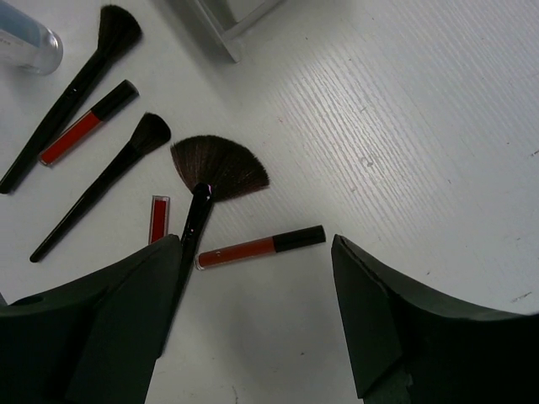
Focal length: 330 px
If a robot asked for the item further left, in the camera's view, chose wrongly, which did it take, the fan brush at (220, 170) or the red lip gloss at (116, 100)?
The fan brush.
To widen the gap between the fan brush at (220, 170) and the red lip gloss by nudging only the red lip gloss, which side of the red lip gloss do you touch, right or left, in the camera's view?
Right.
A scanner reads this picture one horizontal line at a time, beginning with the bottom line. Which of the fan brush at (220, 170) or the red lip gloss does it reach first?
The fan brush.
